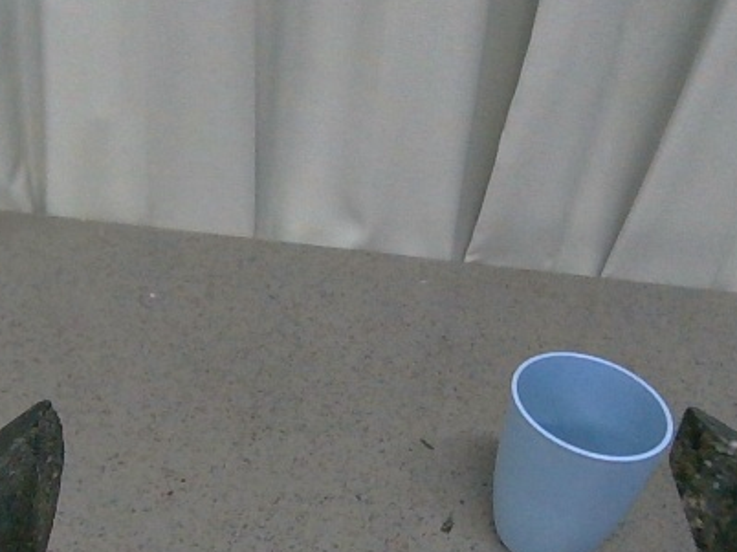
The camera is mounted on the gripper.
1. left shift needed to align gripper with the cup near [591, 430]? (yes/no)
no
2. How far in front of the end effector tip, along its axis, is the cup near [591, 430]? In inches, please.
9.2 inches more.
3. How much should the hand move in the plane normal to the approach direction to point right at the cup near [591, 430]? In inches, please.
Move 6.2 inches to the right and 7.9 inches down.
